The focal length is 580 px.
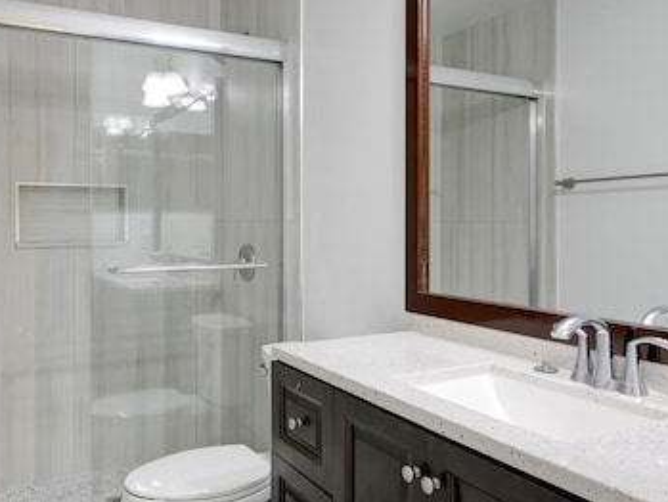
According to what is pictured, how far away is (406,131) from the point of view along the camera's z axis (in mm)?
1819

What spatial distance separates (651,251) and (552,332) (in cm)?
26

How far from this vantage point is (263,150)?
2461 mm

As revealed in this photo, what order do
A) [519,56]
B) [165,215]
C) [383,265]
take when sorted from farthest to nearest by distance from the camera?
[165,215], [383,265], [519,56]

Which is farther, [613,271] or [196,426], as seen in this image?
[196,426]

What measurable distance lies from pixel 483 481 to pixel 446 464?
8cm

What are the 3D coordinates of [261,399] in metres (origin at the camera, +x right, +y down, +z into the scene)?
(-0.31, 0.62, 2.41)

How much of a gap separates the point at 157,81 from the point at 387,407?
67.1 inches

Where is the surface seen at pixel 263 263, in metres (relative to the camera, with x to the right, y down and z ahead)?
(-0.31, 0.05, 2.44)

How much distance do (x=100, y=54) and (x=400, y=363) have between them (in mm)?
1670

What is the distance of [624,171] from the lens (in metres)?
1.31

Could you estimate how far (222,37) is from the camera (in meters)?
2.27

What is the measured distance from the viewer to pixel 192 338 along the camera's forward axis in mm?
2458

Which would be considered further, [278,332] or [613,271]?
[278,332]

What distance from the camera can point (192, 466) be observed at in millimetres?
1869

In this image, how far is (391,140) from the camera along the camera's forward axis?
1.89 m

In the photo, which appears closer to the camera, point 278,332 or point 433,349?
point 433,349

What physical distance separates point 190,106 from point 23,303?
1.11m

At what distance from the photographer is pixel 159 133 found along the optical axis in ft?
7.53

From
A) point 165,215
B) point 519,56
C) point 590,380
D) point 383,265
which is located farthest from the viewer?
point 165,215

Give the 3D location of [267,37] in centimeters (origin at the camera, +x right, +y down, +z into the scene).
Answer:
(-31, -96, 256)

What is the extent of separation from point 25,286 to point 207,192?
2.90 ft

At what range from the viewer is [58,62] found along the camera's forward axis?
2.22 metres
